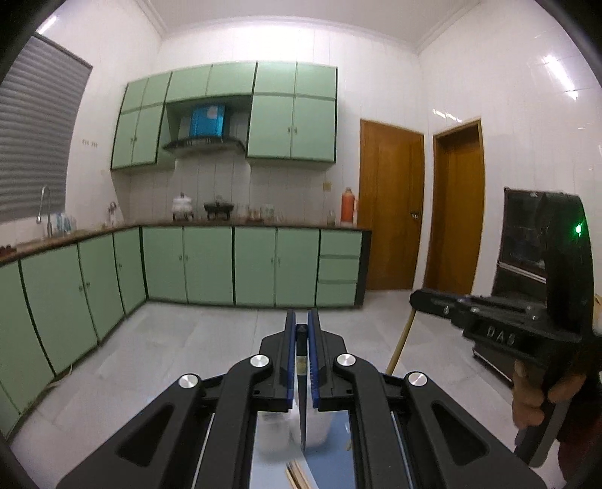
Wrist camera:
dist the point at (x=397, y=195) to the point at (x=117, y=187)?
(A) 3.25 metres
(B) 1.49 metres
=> A
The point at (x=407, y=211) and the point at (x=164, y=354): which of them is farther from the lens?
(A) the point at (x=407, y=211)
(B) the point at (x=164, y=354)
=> A
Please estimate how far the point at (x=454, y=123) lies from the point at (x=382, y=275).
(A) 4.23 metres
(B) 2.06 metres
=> B
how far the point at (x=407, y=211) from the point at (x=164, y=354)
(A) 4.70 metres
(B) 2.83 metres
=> B
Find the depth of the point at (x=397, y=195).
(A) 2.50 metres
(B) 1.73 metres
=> A
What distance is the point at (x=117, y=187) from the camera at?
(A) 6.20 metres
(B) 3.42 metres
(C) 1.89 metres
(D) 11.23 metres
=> C
